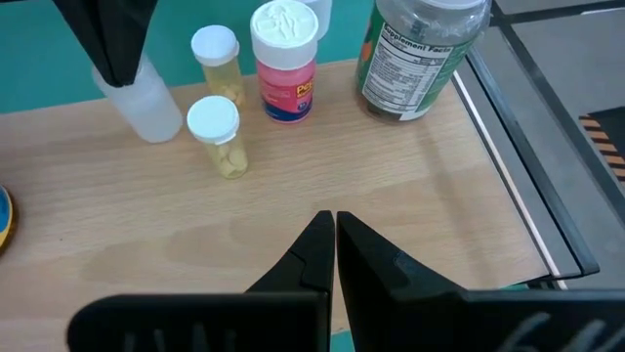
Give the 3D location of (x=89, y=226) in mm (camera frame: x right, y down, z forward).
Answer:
(-140, 33, 200)

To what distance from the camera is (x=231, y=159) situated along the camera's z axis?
196mm

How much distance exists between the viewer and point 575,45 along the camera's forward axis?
5.304 ft

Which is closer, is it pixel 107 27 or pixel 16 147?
pixel 107 27

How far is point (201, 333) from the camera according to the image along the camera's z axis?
0.116ft

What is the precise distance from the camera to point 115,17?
153 mm

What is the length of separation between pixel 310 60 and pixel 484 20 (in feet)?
0.317

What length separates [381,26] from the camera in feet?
0.583

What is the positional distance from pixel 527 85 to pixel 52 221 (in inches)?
71.43

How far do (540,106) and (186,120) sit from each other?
5.540 ft

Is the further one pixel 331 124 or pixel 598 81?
pixel 598 81

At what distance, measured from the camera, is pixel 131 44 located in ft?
0.535

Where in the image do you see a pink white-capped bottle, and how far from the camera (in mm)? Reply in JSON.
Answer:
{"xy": [284, 64], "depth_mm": 181}

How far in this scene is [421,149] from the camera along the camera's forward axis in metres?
0.234

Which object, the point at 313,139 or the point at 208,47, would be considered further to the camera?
the point at 313,139

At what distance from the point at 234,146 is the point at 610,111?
1922 mm

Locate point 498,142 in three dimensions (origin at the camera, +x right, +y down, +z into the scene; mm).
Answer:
(138, -24, 231)

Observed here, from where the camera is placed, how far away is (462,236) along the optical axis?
0.684 ft
